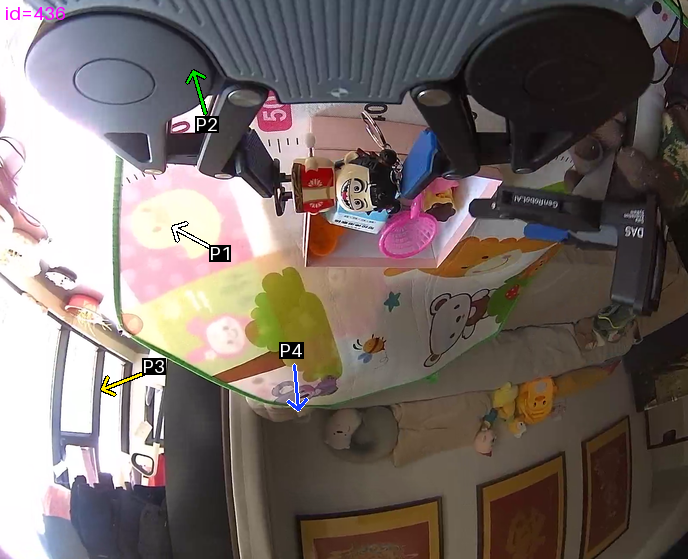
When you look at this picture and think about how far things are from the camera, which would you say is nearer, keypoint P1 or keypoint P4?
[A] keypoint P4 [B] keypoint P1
[B]

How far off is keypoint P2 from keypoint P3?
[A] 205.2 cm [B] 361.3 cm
[B]

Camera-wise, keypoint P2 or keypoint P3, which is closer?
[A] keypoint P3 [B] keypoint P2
[B]

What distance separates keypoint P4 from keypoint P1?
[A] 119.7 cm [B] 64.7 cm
[B]

